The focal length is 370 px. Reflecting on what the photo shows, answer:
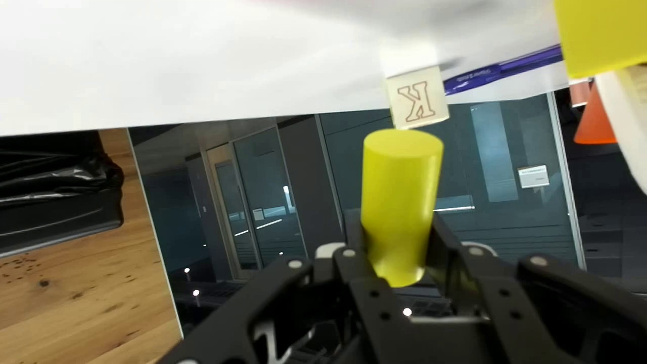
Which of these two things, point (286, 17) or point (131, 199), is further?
point (131, 199)

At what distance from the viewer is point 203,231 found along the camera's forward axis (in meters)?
5.10

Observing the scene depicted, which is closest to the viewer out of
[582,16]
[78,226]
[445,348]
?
[445,348]

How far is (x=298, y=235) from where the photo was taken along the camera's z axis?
4486mm

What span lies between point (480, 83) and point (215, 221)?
4.99 meters

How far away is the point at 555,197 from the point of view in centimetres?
313.3

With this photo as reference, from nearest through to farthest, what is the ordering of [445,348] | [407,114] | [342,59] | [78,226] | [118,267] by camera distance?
[445,348] < [342,59] < [407,114] < [78,226] < [118,267]

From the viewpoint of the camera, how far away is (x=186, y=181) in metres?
4.93

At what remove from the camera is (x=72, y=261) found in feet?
4.04

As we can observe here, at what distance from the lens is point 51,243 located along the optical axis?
1.01 metres

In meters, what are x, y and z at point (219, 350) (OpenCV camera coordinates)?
(-0.024, 0.037, 0.083)

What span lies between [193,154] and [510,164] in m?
3.65

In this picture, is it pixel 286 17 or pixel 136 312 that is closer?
pixel 286 17

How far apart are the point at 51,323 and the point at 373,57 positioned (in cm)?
144.0

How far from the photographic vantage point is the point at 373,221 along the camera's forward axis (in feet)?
0.47

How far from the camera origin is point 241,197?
4735 millimetres

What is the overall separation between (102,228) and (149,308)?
0.46 metres

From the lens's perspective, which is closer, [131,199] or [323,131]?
[131,199]

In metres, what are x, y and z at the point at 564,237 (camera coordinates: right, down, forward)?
(2.048, 0.458, 3.197)

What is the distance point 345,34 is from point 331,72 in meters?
0.05

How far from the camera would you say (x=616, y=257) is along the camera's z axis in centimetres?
324.5

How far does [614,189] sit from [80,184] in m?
4.08

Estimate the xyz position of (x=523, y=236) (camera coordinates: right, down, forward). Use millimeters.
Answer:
(1779, 471, 3353)
